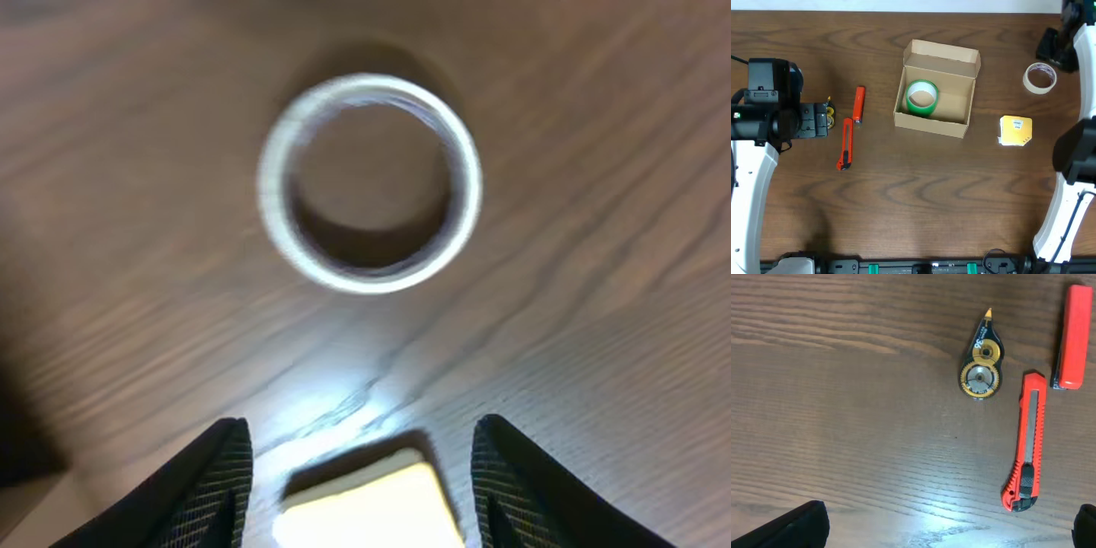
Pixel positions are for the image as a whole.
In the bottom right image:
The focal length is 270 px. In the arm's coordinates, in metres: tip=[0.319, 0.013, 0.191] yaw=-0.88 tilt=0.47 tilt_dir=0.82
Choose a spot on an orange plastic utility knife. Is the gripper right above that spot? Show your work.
Orange plastic utility knife: at (1028, 442)
Spot straight below the gripper: (960, 454)
Offset right in the picture ≈ 0.073 m
Offset up in the picture ≈ 0.016 m
Picture right, in the arm's axes = (cos(yaw), sin(yaw)) = (cos(-0.88), sin(-0.88)) = (0.637, -0.771)
Picture up, in the arm's axes = (-sin(yaw), cos(yaw)) = (0.771, 0.637)
Move = offset right * picture right + offset up * picture up = 0.073 * (0.637, -0.771) + 0.016 * (0.771, 0.637) = (0.059, -0.046) m
Goal = tip + move = (0.319, 0.013) + (0.059, -0.046) = (0.378, -0.033) m
Distance to move = sqrt(0.059^2 + (-0.046)^2) = 0.075 m
Lined up (within 0.02 m)? 0.075 >= 0.02, so no
